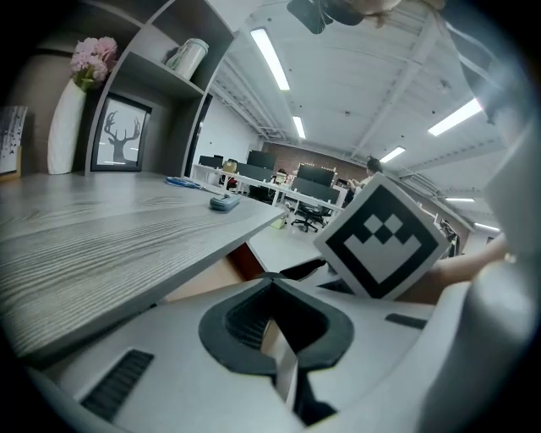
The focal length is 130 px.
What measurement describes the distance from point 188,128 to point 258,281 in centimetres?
44.0

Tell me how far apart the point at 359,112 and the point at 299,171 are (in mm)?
1995

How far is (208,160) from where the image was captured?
2724 mm

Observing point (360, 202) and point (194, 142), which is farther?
point (194, 142)

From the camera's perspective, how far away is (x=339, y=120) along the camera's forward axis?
2494 mm

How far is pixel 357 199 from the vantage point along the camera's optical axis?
0.229 ft

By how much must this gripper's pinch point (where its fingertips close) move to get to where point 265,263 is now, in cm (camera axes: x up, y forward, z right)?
(-42.3, 114.7, -4.6)

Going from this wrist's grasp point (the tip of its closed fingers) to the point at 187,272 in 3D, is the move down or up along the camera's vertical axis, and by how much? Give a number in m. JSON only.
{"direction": "up", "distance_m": 0.023}

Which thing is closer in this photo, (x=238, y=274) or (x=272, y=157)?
(x=238, y=274)

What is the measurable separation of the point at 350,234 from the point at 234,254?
0.779 feet

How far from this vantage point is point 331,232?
7.8 cm

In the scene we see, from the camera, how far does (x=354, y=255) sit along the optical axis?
68 millimetres

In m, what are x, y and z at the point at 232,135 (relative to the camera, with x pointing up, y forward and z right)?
(2.552, 3.534, -1.151)

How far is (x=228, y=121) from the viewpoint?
3190 millimetres

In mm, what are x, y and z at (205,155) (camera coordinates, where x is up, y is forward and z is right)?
(1684, 3077, -1713)

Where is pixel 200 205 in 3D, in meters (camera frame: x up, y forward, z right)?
(0.015, 0.161, -0.092)

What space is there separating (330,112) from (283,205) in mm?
2507

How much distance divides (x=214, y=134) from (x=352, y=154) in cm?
445.5

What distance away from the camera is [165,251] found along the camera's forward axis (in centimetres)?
6.3

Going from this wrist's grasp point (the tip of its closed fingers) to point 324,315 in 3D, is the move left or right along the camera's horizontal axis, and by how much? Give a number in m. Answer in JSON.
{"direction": "right", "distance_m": 0.021}

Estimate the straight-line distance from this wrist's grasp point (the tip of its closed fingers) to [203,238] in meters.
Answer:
0.072

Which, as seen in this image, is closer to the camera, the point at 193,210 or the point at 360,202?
the point at 360,202

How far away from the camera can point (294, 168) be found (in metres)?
4.528

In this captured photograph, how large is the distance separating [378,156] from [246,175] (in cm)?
428.1

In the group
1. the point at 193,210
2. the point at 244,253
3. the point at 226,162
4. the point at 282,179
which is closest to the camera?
the point at 193,210

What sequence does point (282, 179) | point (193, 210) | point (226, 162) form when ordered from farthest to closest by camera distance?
point (226, 162), point (282, 179), point (193, 210)

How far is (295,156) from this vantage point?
4440 millimetres
